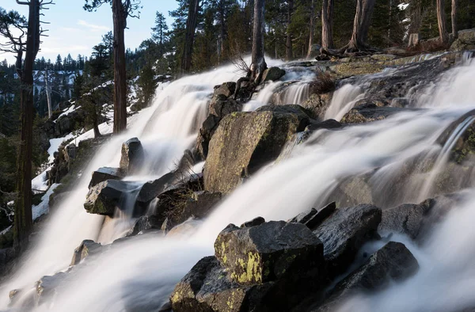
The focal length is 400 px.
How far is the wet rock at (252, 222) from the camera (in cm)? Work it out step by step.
Opposite edges: (240, 227), (263, 217)
True size ≈ 25.8 cm
Size in pixels = √((263 - 240)² + (227 - 217)²) = 25 px
Depth = focal length × true size / size in pixels = 400 × 25.8 / 25 = 412.8 cm
